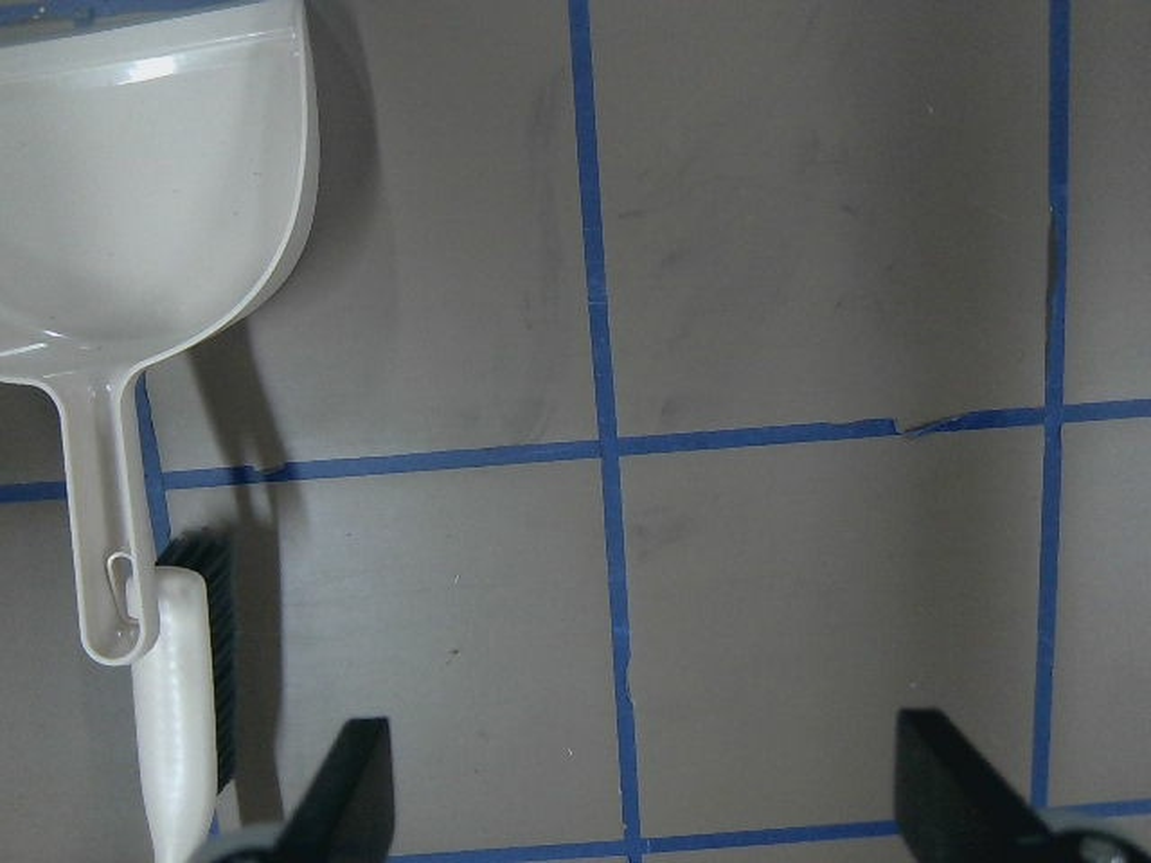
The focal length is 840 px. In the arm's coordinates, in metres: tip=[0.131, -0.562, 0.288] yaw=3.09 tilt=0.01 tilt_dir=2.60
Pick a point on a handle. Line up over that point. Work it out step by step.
Handle: pixel (114, 552)
Where the gripper would land: (599, 482)
Offset right in the image ≈ -0.215 m
Offset up in the image ≈ -0.011 m
Image right, in the arm's axes = (cos(yaw), sin(yaw)) = (cos(3.09), sin(3.09)) = (-0.999, 0.052)
Image up, in the arm's axes = (-sin(yaw), cos(yaw)) = (-0.052, -0.999)
Move = offset right · image right + offset up · image up = -0.215 · (-0.999, 0.052) + (-0.011) · (-0.052, -0.999) = (0.215, 0.000) m
New position = tip + move = (0.131, -0.562) + (0.215, 0.000) = (0.346, -0.562) m
Length of the move = √(0.215² + 0.000²) = 0.215 m
Already lined up (within 0.02 m)? 0.215 ≥ 0.02, so no
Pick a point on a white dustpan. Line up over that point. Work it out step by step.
White dustpan: pixel (157, 142)
Where the gripper would land: (599, 482)
Offset right in the image ≈ -0.217 m
Offset up in the image ≈ 0.179 m
Image right, in the arm's axes = (cos(yaw), sin(yaw)) = (cos(3.09), sin(3.09)) = (-0.999, 0.052)
Image up, in the arm's axes = (-sin(yaw), cos(yaw)) = (-0.052, -0.999)
Move = offset right · image right + offset up · image up = -0.217 · (-0.999, 0.052) + 0.179 · (-0.052, -0.999) = (0.207, -0.190) m
New position = tip + move = (0.131, -0.562) + (0.207, -0.190) = (0.338, -0.752) m
Length of the move = √(0.207² + (-0.190)²) = 0.281 m
Already lined up (within 0.02 m)? 0.281 ≥ 0.02, so no
